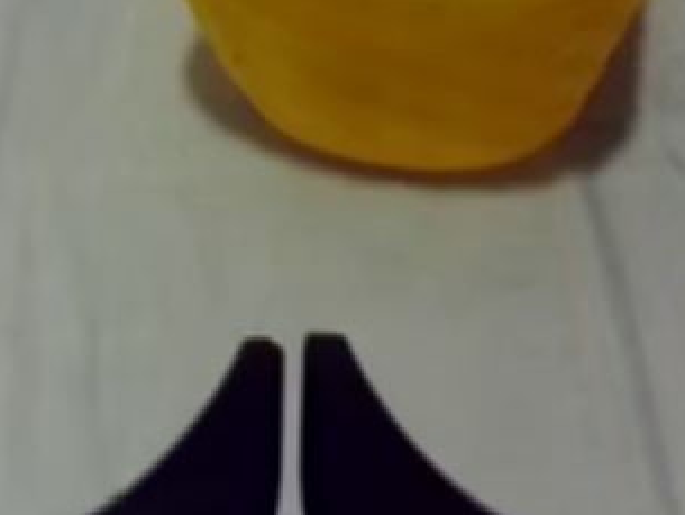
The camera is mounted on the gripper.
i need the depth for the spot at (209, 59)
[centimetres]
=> 36.2
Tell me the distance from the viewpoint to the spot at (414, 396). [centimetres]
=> 27.4
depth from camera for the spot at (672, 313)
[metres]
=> 0.284
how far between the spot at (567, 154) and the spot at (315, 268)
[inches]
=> 4.2
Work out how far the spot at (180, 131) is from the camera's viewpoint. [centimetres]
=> 34.1
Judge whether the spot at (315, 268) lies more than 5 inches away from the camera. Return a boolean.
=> true
